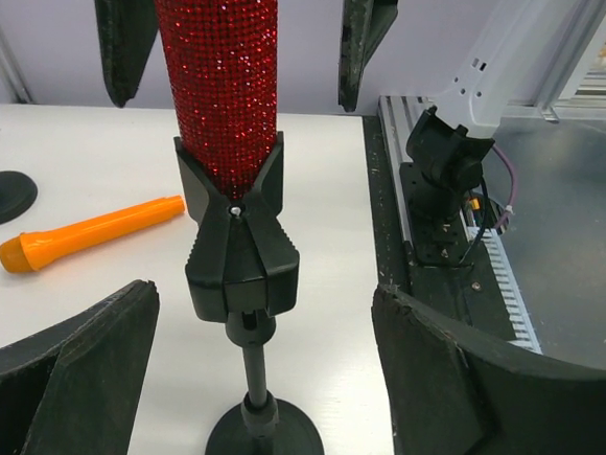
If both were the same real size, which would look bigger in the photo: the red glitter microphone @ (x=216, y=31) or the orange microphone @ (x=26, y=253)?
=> the red glitter microphone
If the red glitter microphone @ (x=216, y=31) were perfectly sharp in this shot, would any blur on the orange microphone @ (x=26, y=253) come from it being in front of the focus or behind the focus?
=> behind the focus
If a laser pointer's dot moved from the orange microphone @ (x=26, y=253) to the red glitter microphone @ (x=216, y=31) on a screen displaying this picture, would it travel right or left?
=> right
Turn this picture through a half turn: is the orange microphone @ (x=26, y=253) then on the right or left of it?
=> right
